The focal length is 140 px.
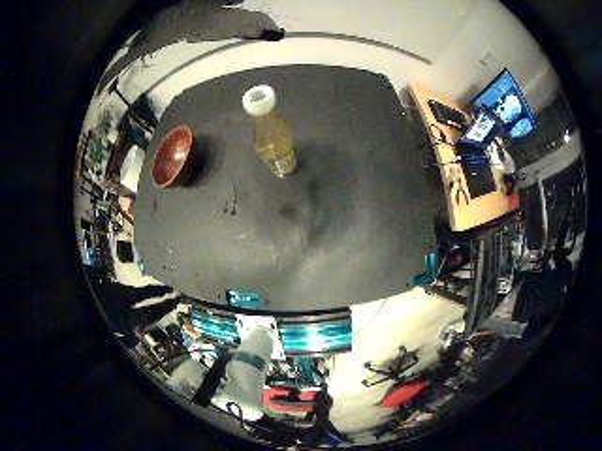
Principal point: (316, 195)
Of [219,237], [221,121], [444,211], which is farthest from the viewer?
[444,211]

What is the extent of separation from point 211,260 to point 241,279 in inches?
3.93

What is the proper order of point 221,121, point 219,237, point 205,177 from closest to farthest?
point 219,237
point 205,177
point 221,121

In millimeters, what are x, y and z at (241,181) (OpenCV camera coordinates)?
(-234, -22, 351)

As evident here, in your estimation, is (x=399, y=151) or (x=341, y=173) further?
(x=399, y=151)

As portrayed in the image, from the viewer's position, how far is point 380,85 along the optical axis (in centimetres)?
53.2

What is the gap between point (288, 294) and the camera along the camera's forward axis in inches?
11.25

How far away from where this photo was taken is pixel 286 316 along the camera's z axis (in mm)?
336

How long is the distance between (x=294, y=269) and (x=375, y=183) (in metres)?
0.308

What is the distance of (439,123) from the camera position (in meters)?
0.543

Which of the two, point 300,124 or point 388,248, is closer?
point 388,248

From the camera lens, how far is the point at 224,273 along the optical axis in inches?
10.98

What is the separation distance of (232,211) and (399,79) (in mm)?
953

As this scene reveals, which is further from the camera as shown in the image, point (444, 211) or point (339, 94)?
point (444, 211)

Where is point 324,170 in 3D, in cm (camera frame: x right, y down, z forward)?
(-0.9, -5.3, 38.3)

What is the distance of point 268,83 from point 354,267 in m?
0.711

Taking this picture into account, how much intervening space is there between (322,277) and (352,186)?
0.790 feet

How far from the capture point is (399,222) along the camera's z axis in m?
0.365

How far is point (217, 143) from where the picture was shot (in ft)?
1.234

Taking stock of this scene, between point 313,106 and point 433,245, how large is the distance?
0.600 meters

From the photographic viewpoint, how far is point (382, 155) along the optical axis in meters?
0.421

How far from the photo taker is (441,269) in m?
0.951

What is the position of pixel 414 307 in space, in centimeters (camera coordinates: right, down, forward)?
(86.2, 117.1, 100.1)
